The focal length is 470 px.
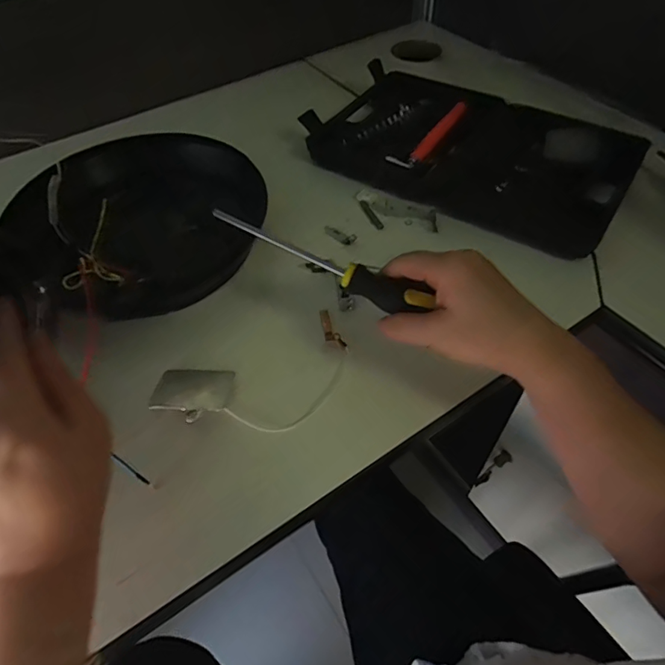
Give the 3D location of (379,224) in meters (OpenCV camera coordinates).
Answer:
(0.049, -0.114, 0.503)

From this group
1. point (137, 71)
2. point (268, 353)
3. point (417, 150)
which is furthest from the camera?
point (137, 71)

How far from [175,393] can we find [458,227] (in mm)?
323

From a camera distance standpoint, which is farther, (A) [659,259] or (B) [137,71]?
(B) [137,71]

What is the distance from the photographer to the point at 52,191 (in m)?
0.382

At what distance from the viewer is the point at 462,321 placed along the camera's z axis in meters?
0.285

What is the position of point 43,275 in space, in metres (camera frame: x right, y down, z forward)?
(-0.298, -0.059, 0.490)

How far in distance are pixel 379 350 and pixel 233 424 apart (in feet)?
0.426

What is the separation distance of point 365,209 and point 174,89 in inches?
15.03

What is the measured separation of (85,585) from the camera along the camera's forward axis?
234 millimetres

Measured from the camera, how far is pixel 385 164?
1.789ft

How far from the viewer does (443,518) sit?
3.528 ft

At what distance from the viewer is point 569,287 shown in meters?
0.455

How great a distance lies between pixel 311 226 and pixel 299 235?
0.017m

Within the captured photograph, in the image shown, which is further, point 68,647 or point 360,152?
point 360,152

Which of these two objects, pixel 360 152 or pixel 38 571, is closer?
pixel 38 571

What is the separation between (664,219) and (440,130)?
254 millimetres

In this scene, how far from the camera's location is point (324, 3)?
77.1cm

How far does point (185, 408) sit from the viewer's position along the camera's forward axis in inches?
14.43

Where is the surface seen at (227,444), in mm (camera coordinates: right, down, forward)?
(-79, 85, 359)

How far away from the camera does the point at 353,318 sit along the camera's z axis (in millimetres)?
421

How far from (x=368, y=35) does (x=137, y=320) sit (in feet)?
2.276

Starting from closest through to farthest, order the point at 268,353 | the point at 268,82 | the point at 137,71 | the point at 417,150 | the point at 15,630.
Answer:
the point at 15,630
the point at 268,353
the point at 417,150
the point at 137,71
the point at 268,82
